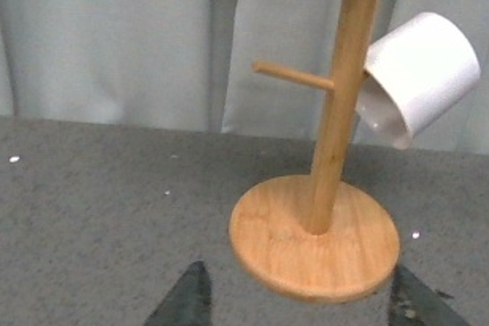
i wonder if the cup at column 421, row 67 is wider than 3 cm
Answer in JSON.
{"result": true}
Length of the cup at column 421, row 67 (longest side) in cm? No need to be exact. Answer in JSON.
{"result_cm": 9}
